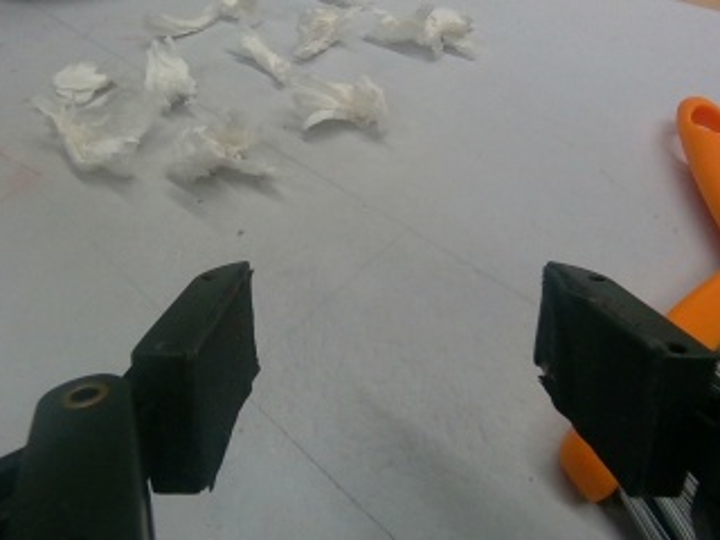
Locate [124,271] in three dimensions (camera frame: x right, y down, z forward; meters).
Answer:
(-0.092, 0.000, 0.190)

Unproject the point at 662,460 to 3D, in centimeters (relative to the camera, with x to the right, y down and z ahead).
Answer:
(4.4, 2.7, 7.1)

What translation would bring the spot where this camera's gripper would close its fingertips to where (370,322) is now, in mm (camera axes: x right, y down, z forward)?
(-4, 12, 61)

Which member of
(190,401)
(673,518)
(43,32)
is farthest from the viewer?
(43,32)

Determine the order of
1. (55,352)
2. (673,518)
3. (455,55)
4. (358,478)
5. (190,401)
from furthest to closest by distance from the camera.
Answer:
(455,55) > (55,352) > (358,478) > (673,518) > (190,401)

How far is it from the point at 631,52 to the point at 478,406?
25.8 centimetres

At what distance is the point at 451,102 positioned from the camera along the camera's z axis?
262 mm

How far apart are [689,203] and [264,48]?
237 millimetres

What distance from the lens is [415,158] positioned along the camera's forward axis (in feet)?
0.760

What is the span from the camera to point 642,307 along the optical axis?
0.080 m

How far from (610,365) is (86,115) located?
281 millimetres

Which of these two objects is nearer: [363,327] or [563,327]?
[563,327]

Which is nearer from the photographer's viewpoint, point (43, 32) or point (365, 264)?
point (365, 264)

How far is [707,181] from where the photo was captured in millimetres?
200

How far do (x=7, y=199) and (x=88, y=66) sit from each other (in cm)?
10.9

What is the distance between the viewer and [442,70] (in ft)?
0.932

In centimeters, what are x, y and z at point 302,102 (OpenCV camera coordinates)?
(-3.0, -8.7, 25.2)

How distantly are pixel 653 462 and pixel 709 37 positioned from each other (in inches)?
13.49

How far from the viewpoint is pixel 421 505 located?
13.5 cm

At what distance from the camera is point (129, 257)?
0.194m

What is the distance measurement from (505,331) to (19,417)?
16.2 centimetres

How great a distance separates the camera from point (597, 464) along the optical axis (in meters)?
0.130

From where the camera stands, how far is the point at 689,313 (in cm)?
16.3

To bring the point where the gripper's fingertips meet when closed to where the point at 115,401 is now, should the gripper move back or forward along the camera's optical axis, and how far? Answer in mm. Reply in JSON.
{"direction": "back", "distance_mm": 48}

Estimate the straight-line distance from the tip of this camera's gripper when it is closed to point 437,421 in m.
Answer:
0.057

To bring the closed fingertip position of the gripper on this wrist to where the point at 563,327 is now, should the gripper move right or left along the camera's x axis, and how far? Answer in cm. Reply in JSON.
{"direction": "right", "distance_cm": 3.0}
